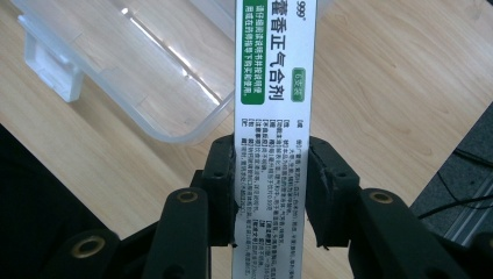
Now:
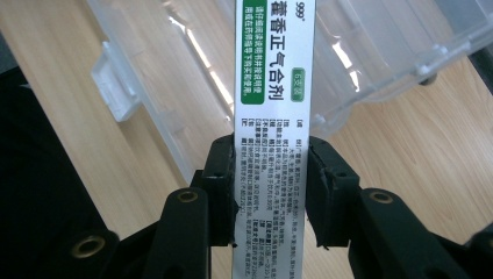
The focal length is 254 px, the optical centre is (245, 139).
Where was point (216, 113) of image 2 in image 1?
[175, 73]
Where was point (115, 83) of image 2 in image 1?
[53, 63]
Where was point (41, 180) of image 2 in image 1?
[23, 194]
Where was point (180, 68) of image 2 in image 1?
[125, 39]
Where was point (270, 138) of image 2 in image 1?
moved
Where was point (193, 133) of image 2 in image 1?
[157, 100]
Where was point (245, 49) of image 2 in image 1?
moved
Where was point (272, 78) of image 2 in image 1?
moved
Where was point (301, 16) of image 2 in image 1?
moved
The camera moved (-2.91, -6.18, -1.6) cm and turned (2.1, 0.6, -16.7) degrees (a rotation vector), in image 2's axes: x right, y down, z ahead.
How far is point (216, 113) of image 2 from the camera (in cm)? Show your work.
Same point in image 1: (175, 73)
Lens distortion: small
With the camera's turn undone = (175, 73) rotated by (-2.1, -0.6, 16.7) degrees = (193, 65)
Disparity in y = 65 − 113 = -48 px
Pixels from centre = 65 − 139 = -74 px
Depth = (focal length × move down − pixels from centre × move ahead) / disparity = (254 × (-6.18) − (-74) × (-1.6)) / (-48) = (-1569.72 − 118.4) / (-48) = -1688.12 / (-48) = 35.2 cm
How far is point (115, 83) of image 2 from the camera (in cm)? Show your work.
Same point in image 1: (53, 63)
Lens distortion: small
With the camera's turn undone = (53, 63) rotated by (-2.1, -0.6, 16.7) degrees = (80, 21)
Disparity in y = 21 − 83 = -62 px
Pixels from centre = 21 − 139 = -118 px
Depth = (focal length × move down − pixels from centre × move ahead) / disparity = (254 × (-6.18) − (-118) × (-1.6)) / (-62) = (-1569.72 − 188.8) / (-62) = -1758.52 / (-62) = 28.4 cm
